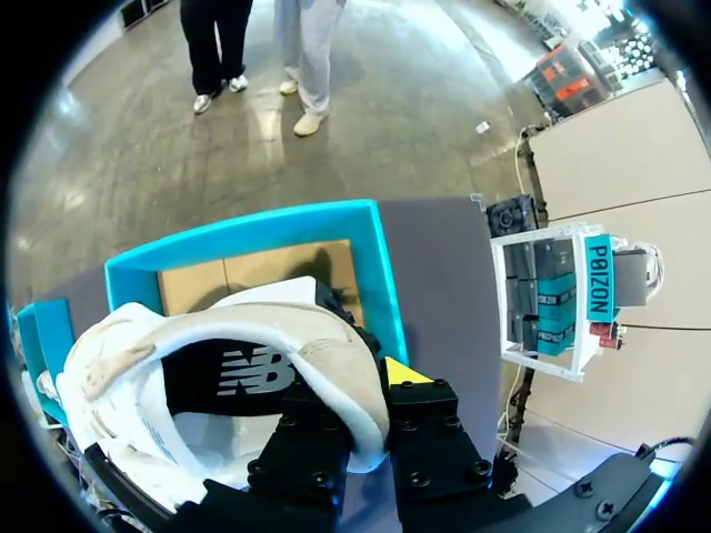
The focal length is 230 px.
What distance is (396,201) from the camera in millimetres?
421

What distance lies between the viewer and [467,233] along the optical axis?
1.528 feet

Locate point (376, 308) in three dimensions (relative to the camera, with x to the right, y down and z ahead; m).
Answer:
(0.007, 0.047, 0.314)

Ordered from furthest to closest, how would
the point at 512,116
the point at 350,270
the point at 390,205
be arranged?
1. the point at 512,116
2. the point at 390,205
3. the point at 350,270

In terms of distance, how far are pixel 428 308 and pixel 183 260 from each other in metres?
0.43

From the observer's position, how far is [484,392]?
47.6 centimetres

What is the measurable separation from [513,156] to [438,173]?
1.01 metres

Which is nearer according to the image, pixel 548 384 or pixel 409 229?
pixel 409 229

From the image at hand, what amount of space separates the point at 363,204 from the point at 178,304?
0.34 metres

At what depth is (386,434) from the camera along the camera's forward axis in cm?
7.3

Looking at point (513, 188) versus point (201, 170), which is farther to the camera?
point (513, 188)

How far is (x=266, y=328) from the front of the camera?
77 millimetres

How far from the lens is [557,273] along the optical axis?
1.00m

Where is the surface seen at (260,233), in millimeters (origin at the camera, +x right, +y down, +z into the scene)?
(-133, -47, 257)

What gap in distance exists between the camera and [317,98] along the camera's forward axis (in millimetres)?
987

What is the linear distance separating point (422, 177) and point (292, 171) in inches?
30.32

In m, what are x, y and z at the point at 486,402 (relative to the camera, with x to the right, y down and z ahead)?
(0.293, 0.330, 0.478)

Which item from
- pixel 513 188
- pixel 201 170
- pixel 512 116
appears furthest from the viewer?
pixel 512 116

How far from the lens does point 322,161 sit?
115.7cm

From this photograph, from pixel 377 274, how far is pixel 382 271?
0.062 feet

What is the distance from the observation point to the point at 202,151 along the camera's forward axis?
0.94 m

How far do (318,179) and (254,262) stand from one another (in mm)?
946

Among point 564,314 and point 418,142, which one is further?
point 418,142
